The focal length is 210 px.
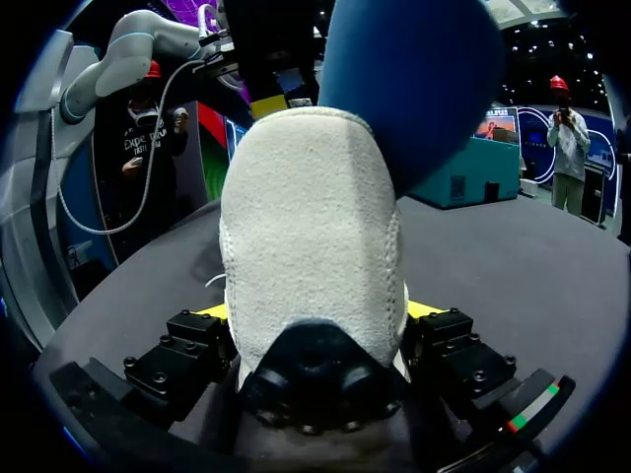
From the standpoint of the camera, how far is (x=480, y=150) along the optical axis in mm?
308

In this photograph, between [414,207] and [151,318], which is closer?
[151,318]

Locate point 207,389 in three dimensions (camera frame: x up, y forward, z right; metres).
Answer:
(-0.096, 0.081, -0.066)

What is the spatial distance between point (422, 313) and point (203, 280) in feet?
0.699

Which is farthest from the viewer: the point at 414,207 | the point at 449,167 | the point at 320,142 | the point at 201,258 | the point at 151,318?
the point at 414,207

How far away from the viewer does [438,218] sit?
0.309m

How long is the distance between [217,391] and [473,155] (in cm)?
48.7

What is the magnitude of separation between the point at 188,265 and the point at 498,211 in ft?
1.774

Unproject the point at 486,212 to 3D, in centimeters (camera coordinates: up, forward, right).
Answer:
(2.8, 30.9, 32.0)

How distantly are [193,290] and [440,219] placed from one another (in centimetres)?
36.0

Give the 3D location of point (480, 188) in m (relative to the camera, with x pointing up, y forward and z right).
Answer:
(0.080, 0.338, 0.335)

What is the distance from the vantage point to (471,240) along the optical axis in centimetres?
22.0

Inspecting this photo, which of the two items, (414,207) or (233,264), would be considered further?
(414,207)

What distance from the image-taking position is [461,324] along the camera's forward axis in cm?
6.1

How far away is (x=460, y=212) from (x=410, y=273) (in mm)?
236

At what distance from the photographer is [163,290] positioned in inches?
7.12

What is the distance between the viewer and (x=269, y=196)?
0.056 m

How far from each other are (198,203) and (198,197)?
0.394 ft

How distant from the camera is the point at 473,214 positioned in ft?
1.006

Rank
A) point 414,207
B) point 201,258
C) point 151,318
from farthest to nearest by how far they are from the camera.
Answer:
point 414,207 → point 201,258 → point 151,318

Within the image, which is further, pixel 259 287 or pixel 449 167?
pixel 449 167

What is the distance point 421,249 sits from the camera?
22.1 cm

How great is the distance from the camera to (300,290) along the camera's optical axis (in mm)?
55
